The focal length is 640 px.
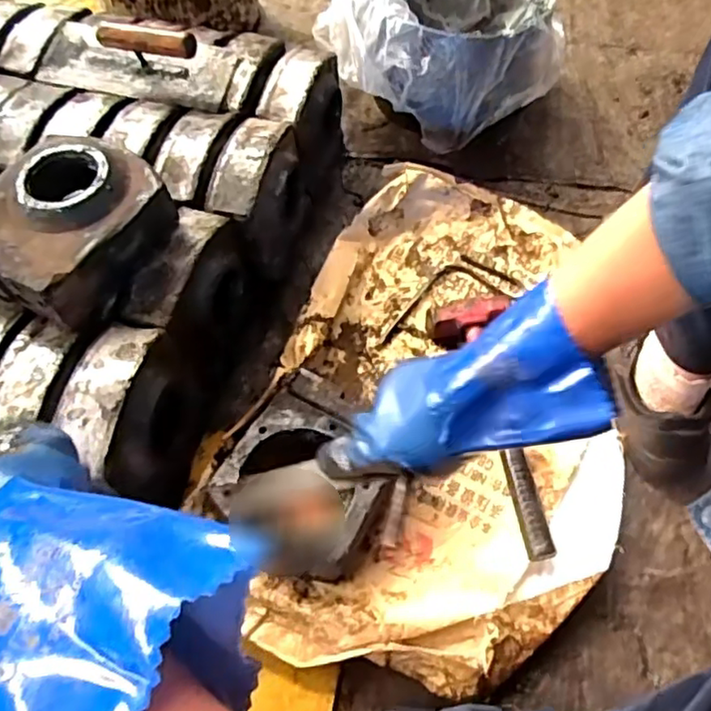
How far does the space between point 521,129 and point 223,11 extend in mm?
548

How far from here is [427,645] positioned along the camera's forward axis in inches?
25.28

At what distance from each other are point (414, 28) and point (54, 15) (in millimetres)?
508

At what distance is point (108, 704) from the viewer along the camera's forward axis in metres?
0.20

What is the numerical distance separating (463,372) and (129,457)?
34.8cm

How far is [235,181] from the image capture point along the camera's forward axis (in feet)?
2.47

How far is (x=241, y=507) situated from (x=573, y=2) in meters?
1.10

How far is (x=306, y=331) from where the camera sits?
80.1 cm

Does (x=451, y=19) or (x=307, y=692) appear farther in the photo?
(x=451, y=19)

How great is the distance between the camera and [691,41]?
1.05 m

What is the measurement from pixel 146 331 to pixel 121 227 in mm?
107

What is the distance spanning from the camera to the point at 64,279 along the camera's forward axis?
2.017 feet

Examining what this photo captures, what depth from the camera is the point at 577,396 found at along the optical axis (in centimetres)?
40.3

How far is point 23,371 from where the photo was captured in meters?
0.63

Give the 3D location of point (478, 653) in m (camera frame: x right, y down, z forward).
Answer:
(0.122, 0.284, 0.636)

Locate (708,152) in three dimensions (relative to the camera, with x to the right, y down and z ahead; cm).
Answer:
(18.4, -10.6, 31.2)

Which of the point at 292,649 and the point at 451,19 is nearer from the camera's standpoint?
the point at 292,649

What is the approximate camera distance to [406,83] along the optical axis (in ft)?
2.98

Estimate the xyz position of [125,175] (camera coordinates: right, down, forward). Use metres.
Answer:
(-0.237, -0.191, 0.665)

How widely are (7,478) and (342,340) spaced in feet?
1.92

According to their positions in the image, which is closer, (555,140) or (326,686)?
(326,686)

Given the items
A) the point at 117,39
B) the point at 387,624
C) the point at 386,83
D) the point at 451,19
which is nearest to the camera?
the point at 387,624

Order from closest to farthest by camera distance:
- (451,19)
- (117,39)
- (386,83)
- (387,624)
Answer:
(387,624), (117,39), (386,83), (451,19)
